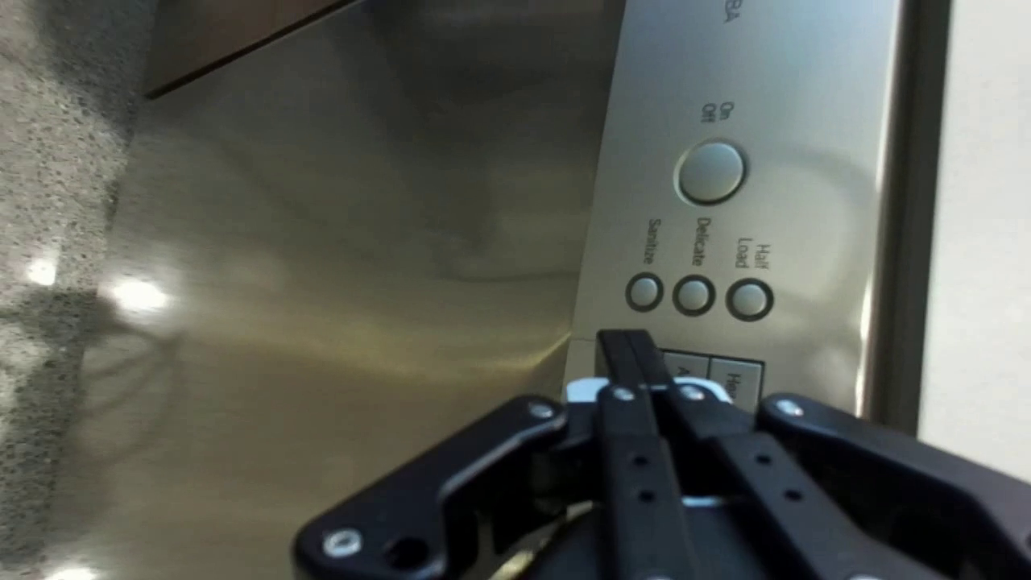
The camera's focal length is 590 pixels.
Determine the physical width of the large round silver button @ <710, 171>.
-> 2.1 cm
From this vantage point, how far off is the large round silver button @ <710, 171>?
A) 28.1 cm B) 19.5 cm
-> B
